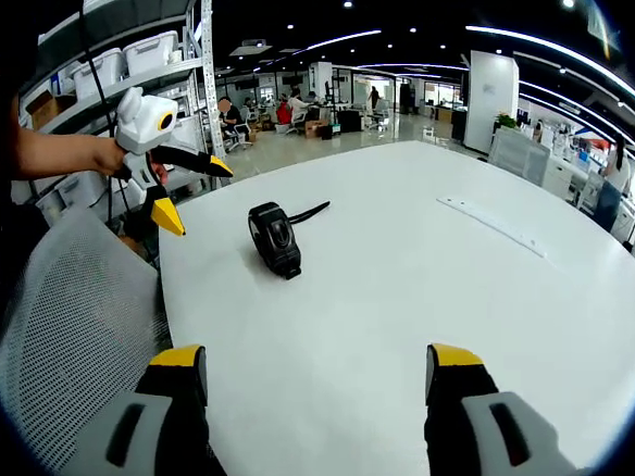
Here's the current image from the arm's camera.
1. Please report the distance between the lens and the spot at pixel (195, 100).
~46.5in.
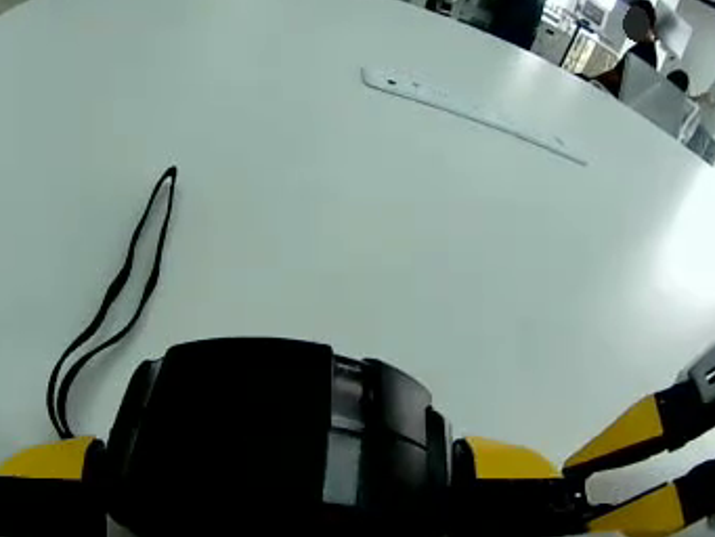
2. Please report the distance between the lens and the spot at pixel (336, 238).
~9.7in.
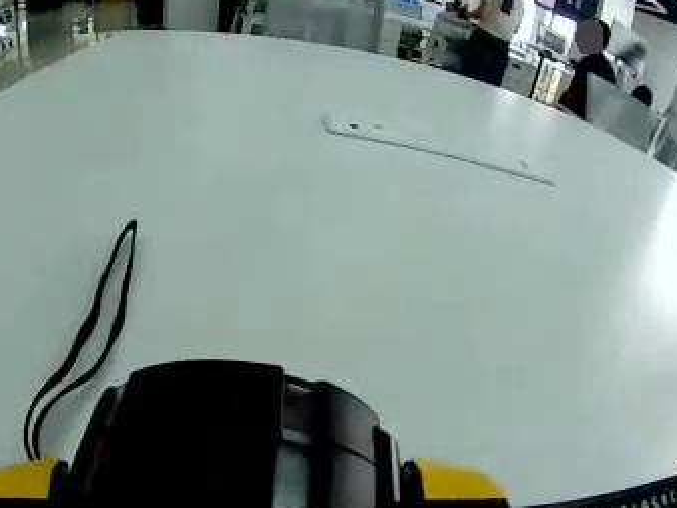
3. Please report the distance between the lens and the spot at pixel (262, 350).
~7.6in.
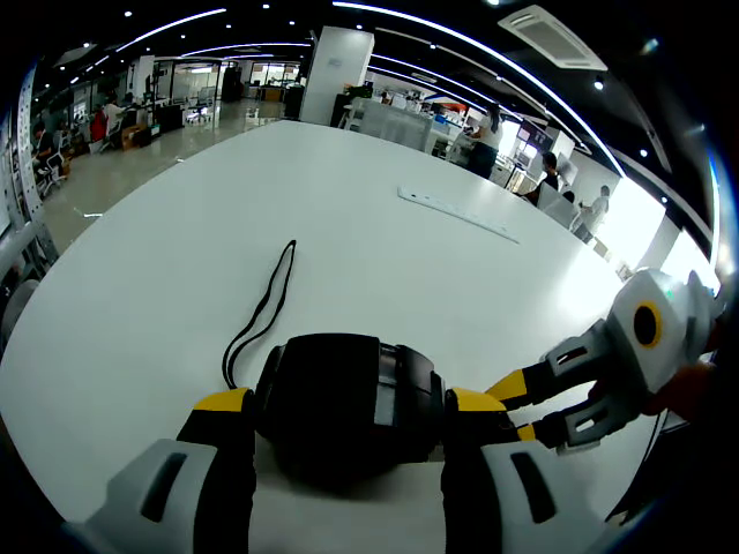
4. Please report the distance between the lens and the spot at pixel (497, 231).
~18.1in.
